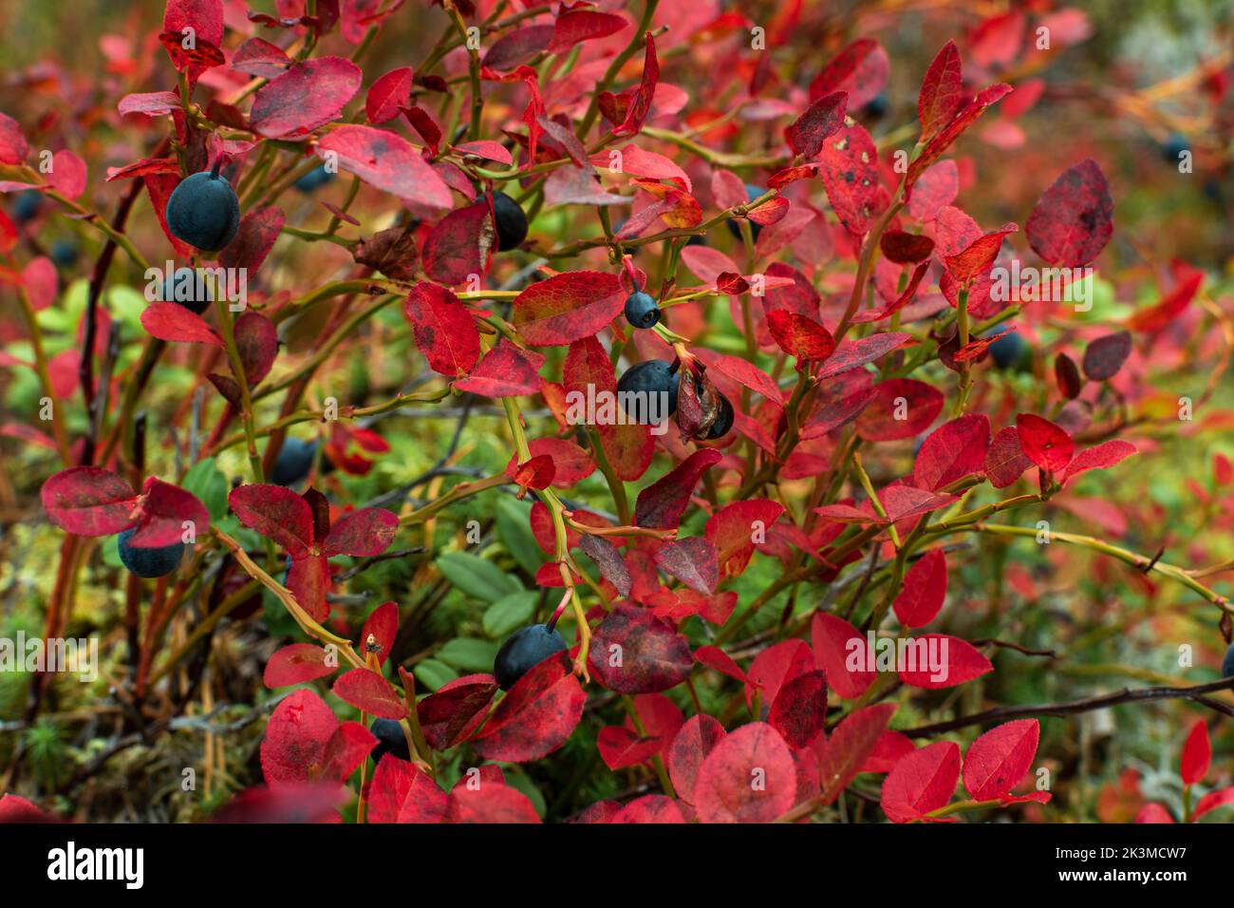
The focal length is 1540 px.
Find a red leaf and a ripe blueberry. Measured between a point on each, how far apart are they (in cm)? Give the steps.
Red leaf: at (385, 163), depth ≈ 15.6 cm
Ripe blueberry: at (204, 210), depth ≈ 16.7 cm
Gap in the image plane ≈ 2.2 cm
Depth gap = 16.7 - 15.6 = 1.1 cm
Total distance = √(gap in the image plane² + depth gap²) = √(2.2² + 1.1²) = 2.5 cm
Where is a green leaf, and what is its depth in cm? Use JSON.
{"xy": [477, 576], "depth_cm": 22.4}
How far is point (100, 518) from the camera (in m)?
0.172
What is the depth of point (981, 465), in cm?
17.9
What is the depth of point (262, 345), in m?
0.190
